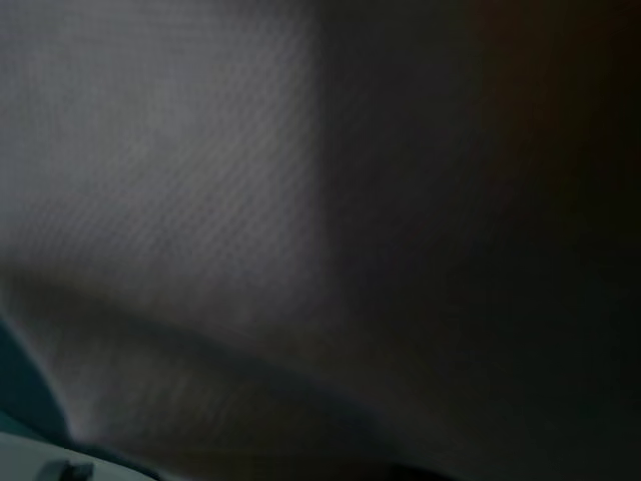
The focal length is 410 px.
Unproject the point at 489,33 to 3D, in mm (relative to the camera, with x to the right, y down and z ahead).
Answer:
(27, -33, 65)

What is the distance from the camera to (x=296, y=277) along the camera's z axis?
0.05 meters

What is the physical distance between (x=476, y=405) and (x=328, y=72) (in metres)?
0.06

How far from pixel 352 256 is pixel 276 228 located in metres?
0.01

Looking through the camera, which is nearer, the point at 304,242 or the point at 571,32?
the point at 571,32

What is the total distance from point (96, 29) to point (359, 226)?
0.05 meters

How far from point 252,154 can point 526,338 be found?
53mm

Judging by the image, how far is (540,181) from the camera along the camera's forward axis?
5.1 centimetres

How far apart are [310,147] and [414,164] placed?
0.02m

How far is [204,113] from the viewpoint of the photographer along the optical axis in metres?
0.06

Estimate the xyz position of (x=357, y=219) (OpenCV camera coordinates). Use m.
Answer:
(0.006, -0.003, 0.069)

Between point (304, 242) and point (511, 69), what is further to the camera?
point (304, 242)

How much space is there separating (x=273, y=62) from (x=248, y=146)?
0.01 m

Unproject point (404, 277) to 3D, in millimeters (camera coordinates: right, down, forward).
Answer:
(11, 5, 53)

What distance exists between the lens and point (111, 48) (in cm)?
6.1

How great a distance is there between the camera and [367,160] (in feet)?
0.22

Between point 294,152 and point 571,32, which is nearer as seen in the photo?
point 571,32

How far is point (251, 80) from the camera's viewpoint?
0.213 ft

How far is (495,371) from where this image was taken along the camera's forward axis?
0.195ft

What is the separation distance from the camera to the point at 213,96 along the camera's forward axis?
2.51 inches

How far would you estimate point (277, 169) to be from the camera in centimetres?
6.8
